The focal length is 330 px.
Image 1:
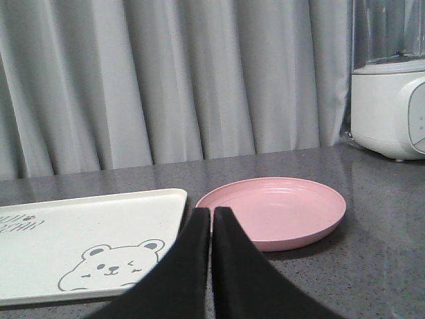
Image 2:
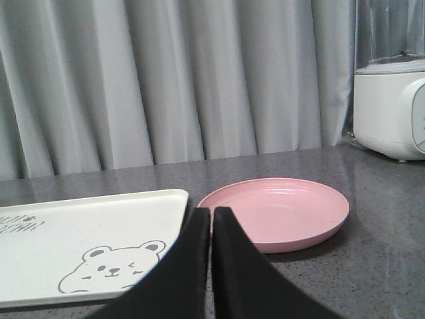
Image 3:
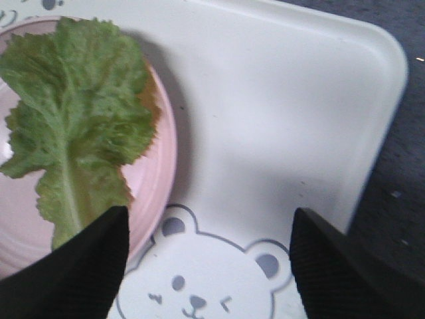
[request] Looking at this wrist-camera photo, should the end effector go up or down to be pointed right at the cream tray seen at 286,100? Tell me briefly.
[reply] Up, in the image.
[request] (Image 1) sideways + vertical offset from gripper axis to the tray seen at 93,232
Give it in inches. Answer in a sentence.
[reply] Adjust 6.6 inches to the left and 8.5 inches down.
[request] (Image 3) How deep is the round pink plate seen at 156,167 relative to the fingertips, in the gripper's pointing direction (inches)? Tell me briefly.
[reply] Looks like 4.6 inches.
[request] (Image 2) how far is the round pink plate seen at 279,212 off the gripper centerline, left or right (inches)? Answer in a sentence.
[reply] That's 3.9 inches to the right.
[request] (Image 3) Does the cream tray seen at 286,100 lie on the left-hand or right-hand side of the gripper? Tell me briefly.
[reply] Right, as far as I can tell.
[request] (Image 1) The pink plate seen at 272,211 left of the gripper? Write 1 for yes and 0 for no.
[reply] 0
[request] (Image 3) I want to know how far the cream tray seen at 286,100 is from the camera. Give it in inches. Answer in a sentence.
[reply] Its depth is about 8.9 inches.
